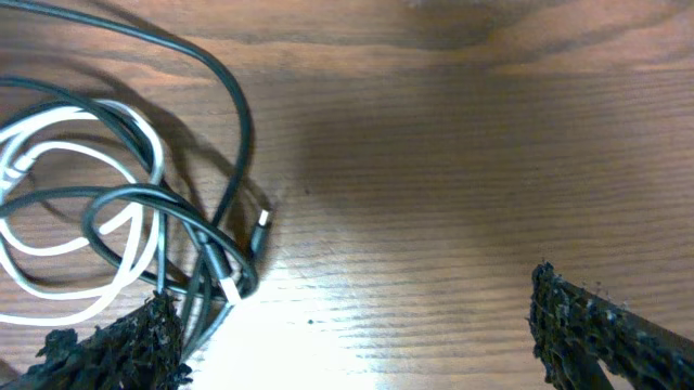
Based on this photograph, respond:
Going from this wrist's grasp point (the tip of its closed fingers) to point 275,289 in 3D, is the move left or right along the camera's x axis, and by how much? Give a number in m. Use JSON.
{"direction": "left", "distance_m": 0.033}

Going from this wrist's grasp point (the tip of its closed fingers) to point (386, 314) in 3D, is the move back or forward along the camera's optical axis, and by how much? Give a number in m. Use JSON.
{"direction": "forward", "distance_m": 0.079}

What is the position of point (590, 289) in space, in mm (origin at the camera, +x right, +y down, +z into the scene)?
(125, 49, 177)

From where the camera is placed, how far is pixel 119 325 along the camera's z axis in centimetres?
7.7

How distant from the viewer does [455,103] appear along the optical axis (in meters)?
0.178

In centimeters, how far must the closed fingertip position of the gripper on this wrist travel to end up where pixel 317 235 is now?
8.1

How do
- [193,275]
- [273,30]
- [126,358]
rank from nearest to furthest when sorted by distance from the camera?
[126,358]
[193,275]
[273,30]

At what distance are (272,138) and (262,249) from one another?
0.055 meters

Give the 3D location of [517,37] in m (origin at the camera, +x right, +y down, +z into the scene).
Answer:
(0.090, -0.081, 0.180)

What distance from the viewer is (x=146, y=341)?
3.35 inches

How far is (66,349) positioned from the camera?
6.8 centimetres

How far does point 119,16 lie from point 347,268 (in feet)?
0.557

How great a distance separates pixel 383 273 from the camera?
0.571 ft

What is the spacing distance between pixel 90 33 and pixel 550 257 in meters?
0.257

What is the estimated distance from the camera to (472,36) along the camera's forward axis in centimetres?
18.0

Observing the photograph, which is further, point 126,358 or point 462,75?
point 462,75

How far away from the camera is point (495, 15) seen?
0.180m

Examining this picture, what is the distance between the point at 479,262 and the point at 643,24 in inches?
5.99

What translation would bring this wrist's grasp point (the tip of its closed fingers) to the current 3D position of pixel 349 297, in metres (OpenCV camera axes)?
(0.003, 0.016, 0.078)

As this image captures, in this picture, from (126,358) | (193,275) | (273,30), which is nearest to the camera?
(126,358)

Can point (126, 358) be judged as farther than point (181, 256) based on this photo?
No

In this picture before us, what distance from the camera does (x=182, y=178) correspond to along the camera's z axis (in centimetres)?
17.3

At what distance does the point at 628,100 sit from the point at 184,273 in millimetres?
242

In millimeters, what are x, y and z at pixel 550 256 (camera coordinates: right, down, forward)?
(105, 32, 177)

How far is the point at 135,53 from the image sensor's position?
174 mm

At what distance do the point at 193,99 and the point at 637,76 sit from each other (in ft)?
0.749

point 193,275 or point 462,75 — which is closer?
point 193,275
